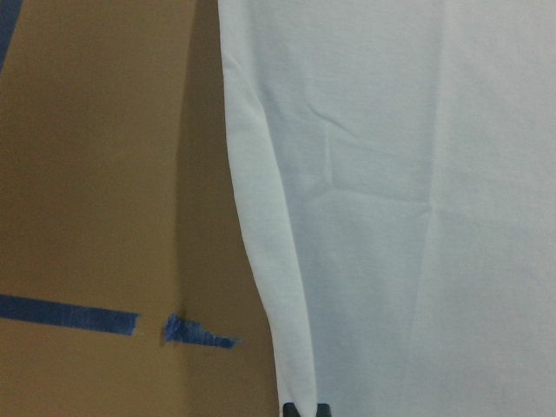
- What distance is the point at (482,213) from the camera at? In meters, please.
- 0.224 metres
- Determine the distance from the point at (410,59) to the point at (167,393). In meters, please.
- 0.218 metres
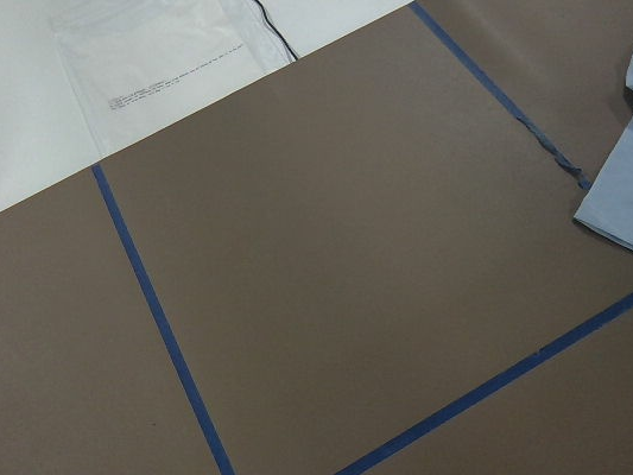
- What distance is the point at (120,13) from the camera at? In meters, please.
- 0.845 metres
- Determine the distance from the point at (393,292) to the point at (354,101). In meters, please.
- 0.220 metres
